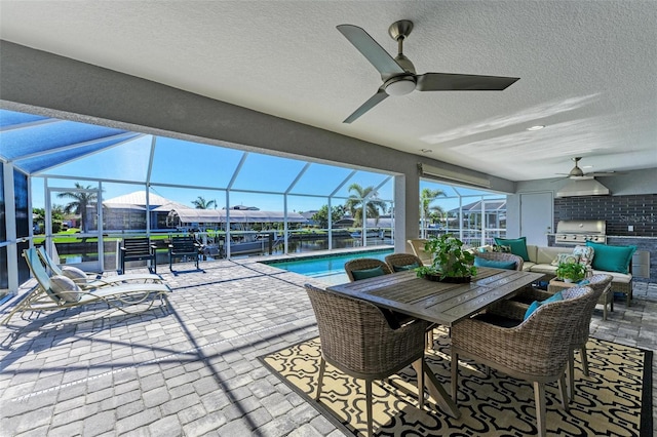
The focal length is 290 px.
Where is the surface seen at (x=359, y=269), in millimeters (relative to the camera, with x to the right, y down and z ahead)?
(337, 547, 3113)

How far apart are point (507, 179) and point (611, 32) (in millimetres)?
7944

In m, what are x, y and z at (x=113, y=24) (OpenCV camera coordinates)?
(-1.39, -1.26, 1.87)

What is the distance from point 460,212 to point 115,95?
11653mm

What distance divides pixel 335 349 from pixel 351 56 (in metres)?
2.15

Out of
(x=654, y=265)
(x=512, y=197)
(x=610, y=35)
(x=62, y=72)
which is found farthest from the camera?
(x=512, y=197)

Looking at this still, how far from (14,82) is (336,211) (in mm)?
9085

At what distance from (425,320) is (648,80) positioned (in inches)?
116

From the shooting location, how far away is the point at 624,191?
7215 mm

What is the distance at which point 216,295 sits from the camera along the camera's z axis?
4.73 m

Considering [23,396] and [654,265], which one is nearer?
[23,396]

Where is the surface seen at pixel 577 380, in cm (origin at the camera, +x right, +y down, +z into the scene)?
(203, 132, 236)

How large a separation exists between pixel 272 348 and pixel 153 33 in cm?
280

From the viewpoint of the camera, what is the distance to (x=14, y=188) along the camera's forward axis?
4887 millimetres

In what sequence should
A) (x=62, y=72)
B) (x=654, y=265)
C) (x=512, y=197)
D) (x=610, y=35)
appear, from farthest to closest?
1. (x=512, y=197)
2. (x=654, y=265)
3. (x=62, y=72)
4. (x=610, y=35)

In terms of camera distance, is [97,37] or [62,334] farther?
[62,334]

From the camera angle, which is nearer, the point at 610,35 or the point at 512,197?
the point at 610,35

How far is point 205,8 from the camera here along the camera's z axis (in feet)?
5.68

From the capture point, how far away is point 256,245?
9.48 m

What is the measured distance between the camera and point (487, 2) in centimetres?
167

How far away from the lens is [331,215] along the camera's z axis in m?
10.6

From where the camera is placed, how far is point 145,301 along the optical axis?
4461mm

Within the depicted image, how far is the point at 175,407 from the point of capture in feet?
6.61
